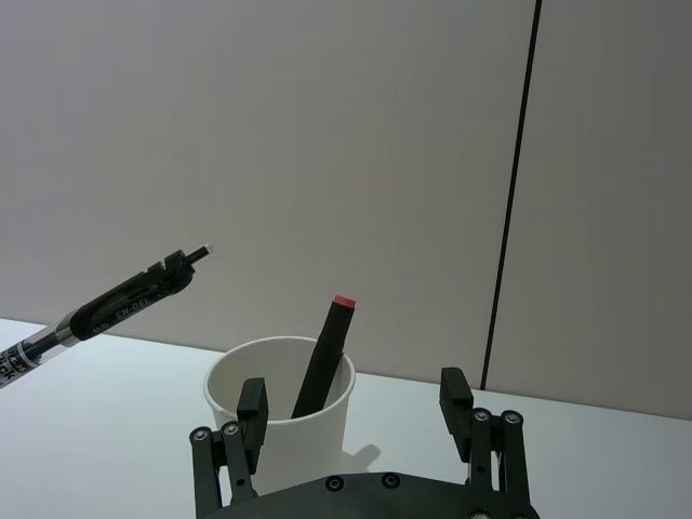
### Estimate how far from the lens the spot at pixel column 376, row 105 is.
I'd say 0.362 meters.

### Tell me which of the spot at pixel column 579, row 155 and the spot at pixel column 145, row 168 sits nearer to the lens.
Should be the spot at pixel column 579, row 155.

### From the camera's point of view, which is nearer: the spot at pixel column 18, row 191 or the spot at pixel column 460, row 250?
Pretty sure it's the spot at pixel column 460, row 250.

